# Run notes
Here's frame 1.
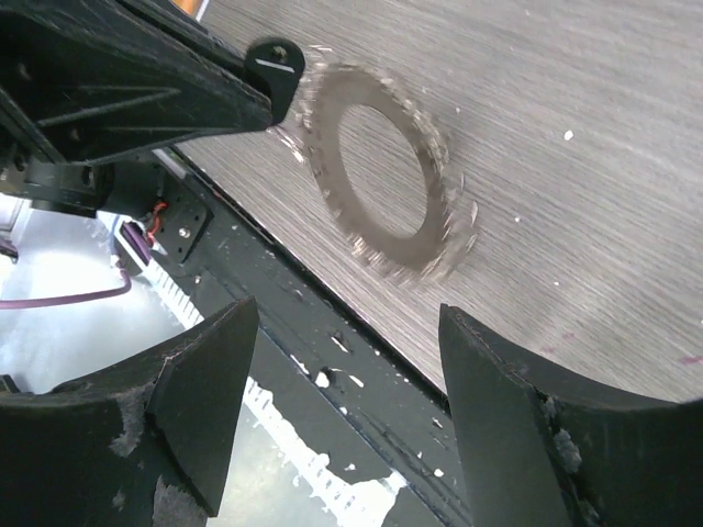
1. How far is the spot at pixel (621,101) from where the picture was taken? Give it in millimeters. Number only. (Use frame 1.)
262
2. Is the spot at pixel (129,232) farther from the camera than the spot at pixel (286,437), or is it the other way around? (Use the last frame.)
spot at pixel (129,232)
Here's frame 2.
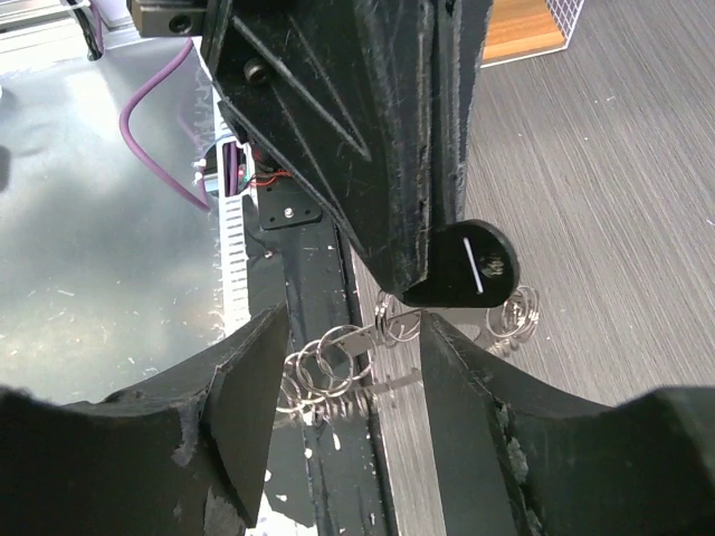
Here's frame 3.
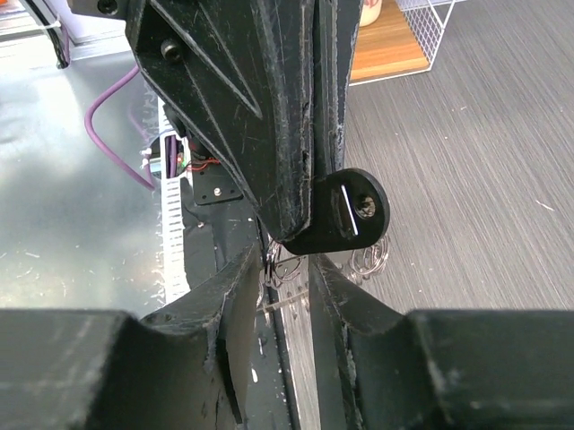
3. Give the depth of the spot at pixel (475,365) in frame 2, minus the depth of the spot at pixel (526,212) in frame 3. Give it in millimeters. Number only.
-368
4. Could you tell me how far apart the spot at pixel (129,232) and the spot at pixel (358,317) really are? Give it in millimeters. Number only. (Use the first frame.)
338
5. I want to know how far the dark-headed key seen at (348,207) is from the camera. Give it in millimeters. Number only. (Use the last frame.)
94
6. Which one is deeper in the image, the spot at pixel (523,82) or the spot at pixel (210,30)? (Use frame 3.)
spot at pixel (523,82)
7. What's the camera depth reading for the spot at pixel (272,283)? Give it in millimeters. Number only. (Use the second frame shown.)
462
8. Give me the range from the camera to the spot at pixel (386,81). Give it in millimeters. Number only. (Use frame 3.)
573
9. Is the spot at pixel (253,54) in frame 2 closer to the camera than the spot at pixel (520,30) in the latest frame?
yep
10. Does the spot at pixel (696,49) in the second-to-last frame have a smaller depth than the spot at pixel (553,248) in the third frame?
nope
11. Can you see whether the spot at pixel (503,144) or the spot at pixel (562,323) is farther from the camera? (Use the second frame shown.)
spot at pixel (503,144)
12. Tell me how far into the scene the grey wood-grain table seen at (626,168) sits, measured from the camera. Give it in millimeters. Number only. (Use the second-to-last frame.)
471
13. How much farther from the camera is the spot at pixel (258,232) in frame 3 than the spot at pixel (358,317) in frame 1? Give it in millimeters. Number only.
119
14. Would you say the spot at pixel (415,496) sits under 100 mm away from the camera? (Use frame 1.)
nope
